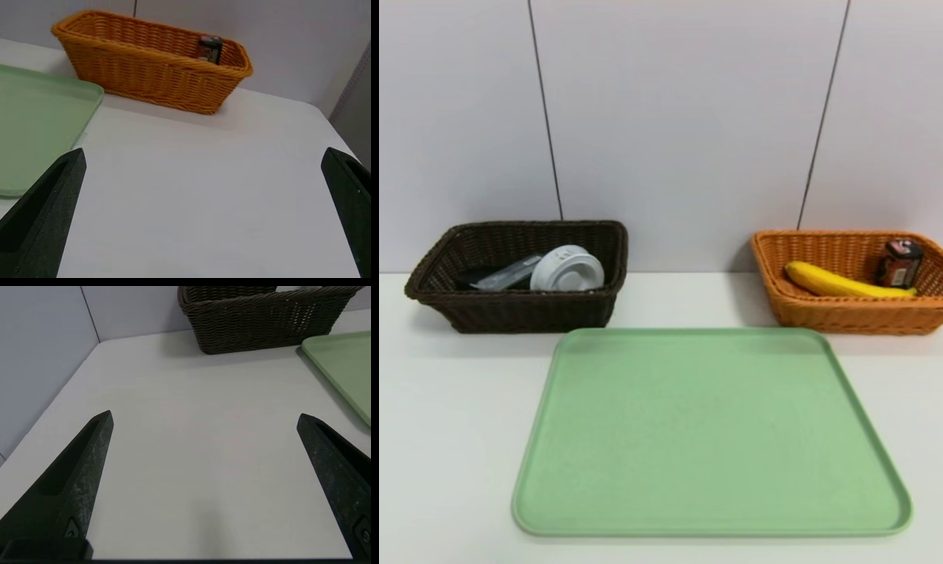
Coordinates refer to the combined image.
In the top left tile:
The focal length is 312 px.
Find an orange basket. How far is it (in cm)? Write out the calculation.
Position in the image: (154, 69)
Edges: (52, 33), (238, 85)
Size in pixels = √((238 - 52)² + (85 - 33)²) = 193 px
Actual size ≈ 26.5 cm
Distance from the camera = focal length × actual size / size in pixels = 312 × 26.5 / 193 = 42.8 cm
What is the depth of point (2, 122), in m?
0.36
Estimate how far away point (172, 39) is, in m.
0.57
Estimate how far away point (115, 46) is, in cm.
41.2
